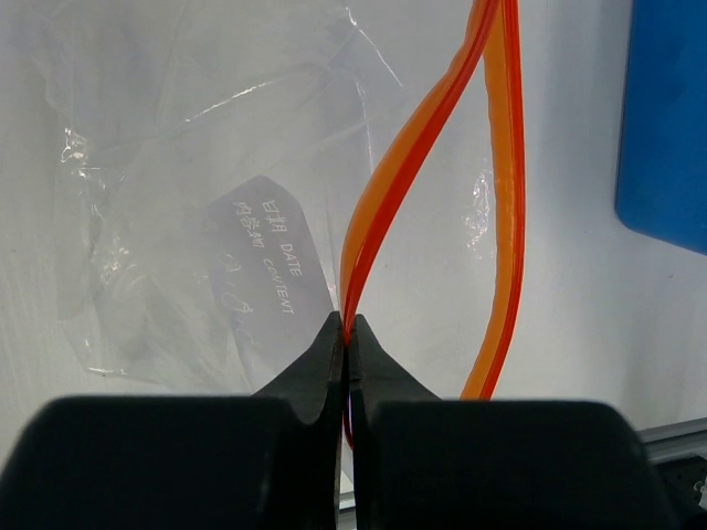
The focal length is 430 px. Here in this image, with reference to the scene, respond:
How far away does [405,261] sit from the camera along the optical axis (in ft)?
1.194

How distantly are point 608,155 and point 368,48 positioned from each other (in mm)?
249

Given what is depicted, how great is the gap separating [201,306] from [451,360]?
226mm

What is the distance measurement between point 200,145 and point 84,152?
0.241ft

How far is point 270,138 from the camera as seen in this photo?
1.021 feet

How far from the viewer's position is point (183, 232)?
309 mm

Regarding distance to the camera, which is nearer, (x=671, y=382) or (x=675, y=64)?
(x=675, y=64)

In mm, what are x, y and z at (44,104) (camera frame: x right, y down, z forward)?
(-196, -104, 268)

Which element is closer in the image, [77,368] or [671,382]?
[77,368]

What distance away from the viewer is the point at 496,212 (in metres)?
0.377

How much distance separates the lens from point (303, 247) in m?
0.331

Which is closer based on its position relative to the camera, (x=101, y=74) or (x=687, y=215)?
(x=101, y=74)

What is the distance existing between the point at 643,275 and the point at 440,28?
0.328 m

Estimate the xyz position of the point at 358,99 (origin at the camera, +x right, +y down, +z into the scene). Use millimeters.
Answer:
(2, -127, 323)

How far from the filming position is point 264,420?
0.032 metres

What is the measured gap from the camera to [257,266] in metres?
0.325

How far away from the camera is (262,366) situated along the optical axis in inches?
13.42

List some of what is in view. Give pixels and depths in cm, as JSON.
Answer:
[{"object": "zip-top bag", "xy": [189, 199], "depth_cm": 30.6}, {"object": "thin orange-red zipper strip", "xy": [503, 166], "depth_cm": 36.8}]
